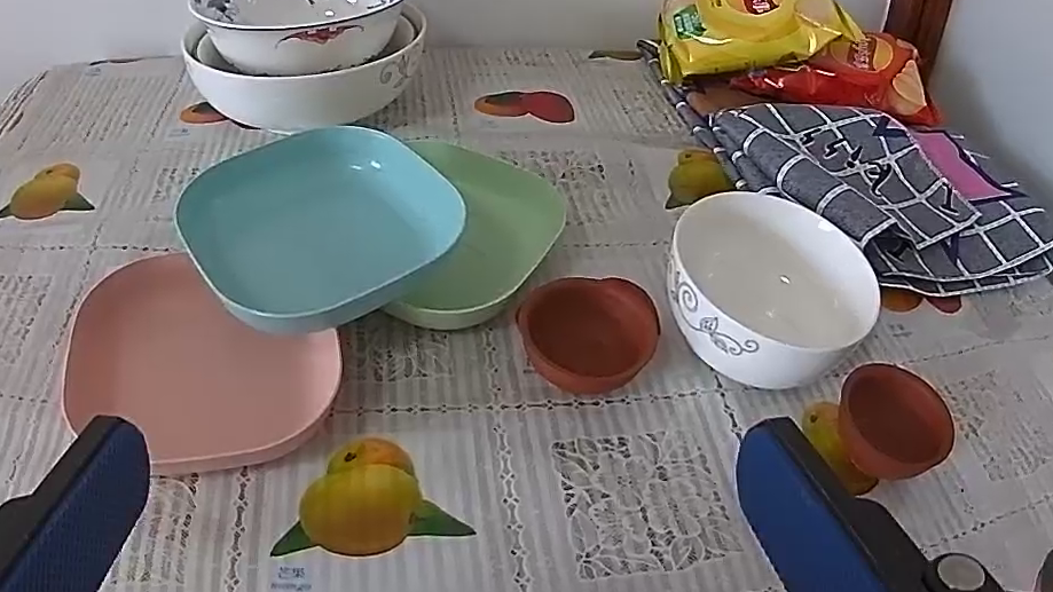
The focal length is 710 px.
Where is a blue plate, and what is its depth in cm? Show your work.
Position in the image: (306, 229)
Endpoints: (202, 276), (440, 174)
Size in the image = sqrt((440 - 202)^2 + (276 - 174)^2) = 259 px
True size ≈ 14.2 cm
Depth = focal length * true size / size in the image = 710 * 14.2 / 259 = 38.9 cm
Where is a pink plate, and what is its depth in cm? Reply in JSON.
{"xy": [217, 395], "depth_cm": 33.7}
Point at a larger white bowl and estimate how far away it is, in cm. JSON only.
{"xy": [771, 292], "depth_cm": 39.6}
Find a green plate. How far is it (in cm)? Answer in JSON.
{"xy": [516, 208], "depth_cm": 45.1}
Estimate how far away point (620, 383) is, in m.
0.33
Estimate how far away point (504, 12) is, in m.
0.68
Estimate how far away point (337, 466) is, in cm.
31.8
